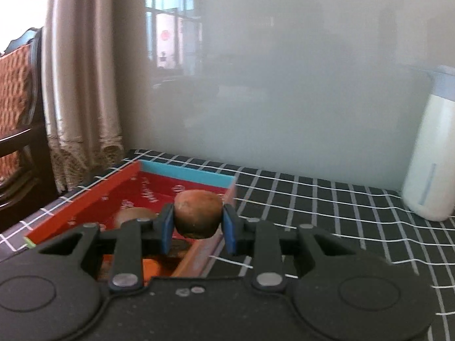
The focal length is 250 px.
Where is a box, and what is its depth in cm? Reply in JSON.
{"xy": [183, 172], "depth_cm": 36.8}
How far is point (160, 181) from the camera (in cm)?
38.8
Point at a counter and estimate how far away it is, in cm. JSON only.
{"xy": [319, 212], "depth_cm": 34.3}
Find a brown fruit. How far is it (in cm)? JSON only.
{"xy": [198, 214], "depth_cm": 12.0}
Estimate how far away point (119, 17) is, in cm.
55.8
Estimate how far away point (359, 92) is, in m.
0.378
